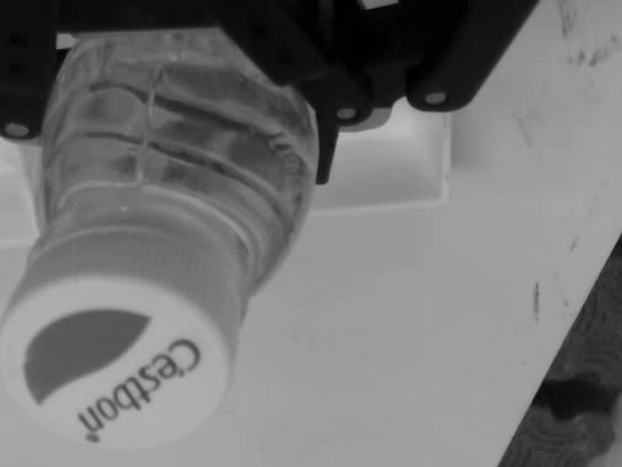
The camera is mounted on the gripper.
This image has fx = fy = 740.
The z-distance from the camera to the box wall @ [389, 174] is 379 mm.
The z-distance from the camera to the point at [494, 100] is 416 mm.
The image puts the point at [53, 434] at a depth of 525 mm.
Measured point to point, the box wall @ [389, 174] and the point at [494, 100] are 86 mm apart.
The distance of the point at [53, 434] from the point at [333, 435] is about 195 mm.
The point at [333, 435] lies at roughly 546 mm from the camera.
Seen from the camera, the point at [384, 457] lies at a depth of 563 mm.
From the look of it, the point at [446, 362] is 516 mm from the camera.
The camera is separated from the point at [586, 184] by 448 mm.
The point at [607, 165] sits 442 mm from the camera.
